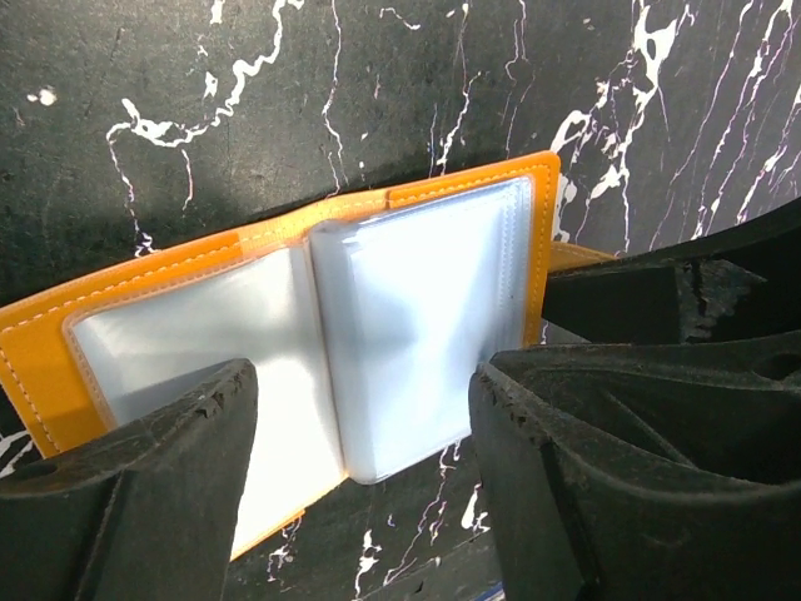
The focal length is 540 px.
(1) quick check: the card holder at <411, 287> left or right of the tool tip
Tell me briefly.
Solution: With respect to the fingers, the card holder at <411, 287> is located on the right.
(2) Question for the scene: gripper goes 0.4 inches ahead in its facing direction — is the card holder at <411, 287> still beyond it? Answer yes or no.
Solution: Yes.
